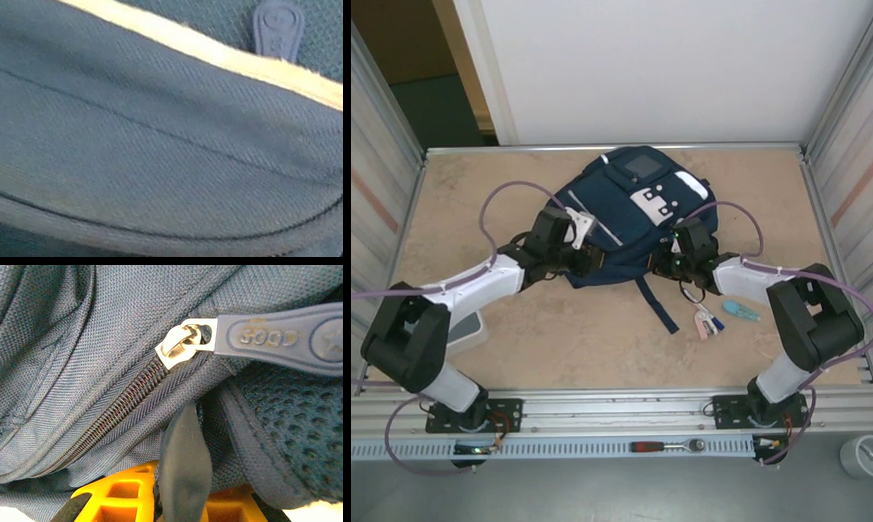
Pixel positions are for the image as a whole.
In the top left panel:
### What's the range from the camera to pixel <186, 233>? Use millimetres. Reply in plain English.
98 mm from the camera.

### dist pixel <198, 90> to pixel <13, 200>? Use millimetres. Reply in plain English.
My estimate is 43 mm.

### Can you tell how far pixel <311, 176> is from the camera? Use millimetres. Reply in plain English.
That's 107 mm.

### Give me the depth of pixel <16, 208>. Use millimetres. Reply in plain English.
It's roughly 95 mm from the lens.

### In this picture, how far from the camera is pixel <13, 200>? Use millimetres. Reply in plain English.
Maybe 95 mm.

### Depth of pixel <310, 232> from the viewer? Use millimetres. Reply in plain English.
Close to 104 mm.

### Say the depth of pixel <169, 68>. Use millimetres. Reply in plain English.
It's 102 mm away.

